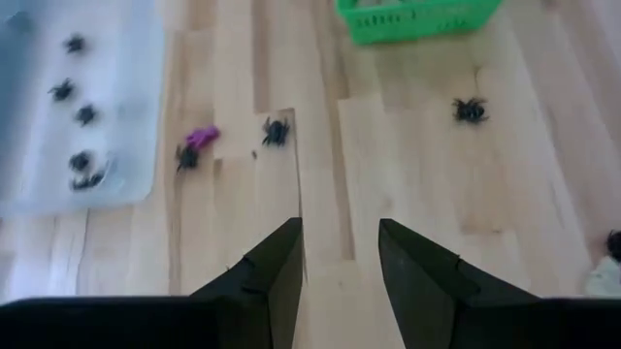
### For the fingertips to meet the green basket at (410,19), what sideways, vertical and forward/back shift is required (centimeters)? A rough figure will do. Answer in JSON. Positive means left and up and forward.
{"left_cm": -8, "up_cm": 9, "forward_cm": 22}

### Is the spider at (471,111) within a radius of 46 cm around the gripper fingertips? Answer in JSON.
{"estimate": true}

